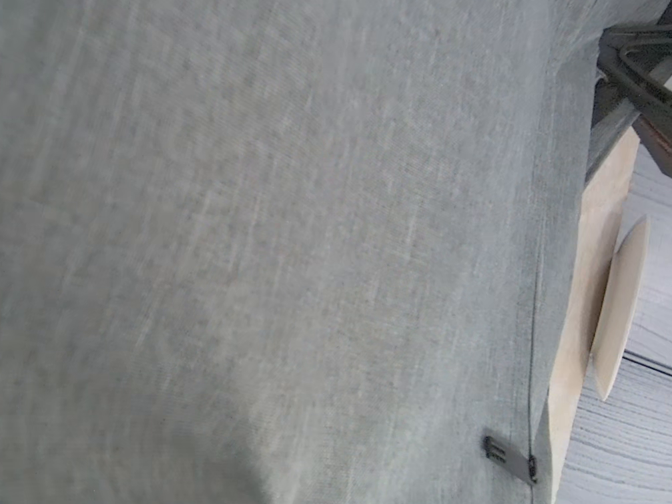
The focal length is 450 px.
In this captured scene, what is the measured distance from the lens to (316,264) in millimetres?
103

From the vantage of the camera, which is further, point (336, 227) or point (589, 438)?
point (589, 438)

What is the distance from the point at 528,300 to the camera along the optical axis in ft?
0.744

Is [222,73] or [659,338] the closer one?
[222,73]

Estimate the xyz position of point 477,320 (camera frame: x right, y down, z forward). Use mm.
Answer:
(47, 23, 173)

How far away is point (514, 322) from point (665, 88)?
0.135 meters

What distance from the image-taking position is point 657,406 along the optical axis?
58.8 cm

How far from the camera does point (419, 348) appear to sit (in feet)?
0.458

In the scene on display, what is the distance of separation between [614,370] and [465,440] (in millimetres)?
357

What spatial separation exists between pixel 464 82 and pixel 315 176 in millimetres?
65

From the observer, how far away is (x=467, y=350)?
0.171 metres

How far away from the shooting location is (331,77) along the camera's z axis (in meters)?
0.098

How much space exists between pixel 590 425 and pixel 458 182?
580mm

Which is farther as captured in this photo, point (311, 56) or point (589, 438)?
point (589, 438)

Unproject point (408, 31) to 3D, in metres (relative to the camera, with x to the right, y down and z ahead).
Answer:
(0.016, -0.049, 0.117)

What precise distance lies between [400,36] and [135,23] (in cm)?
6.7

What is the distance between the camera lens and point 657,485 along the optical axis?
591 millimetres

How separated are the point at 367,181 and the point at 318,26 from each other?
3.4 centimetres

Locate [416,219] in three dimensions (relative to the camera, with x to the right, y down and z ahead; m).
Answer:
(0.020, -0.008, 0.129)

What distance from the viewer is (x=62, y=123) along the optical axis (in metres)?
0.062

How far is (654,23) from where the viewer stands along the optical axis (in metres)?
0.286

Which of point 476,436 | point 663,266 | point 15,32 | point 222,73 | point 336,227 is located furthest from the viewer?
point 663,266

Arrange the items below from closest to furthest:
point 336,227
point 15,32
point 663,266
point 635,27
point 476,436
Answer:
point 15,32 < point 336,227 < point 476,436 < point 635,27 < point 663,266
